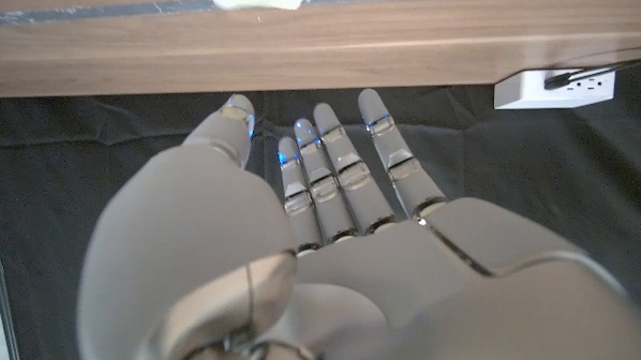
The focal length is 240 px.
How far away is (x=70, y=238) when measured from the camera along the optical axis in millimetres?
558

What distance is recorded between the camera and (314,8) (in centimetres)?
24.2

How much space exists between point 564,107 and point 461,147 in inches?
7.45

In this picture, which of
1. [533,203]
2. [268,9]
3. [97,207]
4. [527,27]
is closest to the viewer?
[268,9]

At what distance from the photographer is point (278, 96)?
497 millimetres

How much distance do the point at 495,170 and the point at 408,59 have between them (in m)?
0.278

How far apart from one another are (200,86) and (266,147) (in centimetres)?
16.7

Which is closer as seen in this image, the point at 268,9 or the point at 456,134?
the point at 268,9

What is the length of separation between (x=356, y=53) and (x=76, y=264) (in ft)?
2.525

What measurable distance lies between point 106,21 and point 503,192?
65.3cm

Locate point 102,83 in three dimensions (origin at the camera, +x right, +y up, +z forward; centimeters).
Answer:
(-41.8, 17.1, 44.3)

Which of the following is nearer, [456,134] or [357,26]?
[357,26]

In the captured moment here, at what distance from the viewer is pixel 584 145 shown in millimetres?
462

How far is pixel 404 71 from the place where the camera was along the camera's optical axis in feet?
1.341

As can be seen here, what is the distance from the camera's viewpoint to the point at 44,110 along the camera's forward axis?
0.547 metres

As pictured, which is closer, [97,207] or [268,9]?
[268,9]

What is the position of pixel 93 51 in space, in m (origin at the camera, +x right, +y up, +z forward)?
(-0.318, 0.165, 0.324)

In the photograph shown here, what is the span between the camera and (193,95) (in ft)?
1.678

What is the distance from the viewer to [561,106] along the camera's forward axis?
457mm

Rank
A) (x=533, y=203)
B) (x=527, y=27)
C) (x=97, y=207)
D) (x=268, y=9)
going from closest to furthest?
(x=268, y=9)
(x=527, y=27)
(x=533, y=203)
(x=97, y=207)

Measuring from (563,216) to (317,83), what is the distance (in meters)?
0.516

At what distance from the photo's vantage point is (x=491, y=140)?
1.572 feet

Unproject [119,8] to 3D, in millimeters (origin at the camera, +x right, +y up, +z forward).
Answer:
(-203, 159, 235)
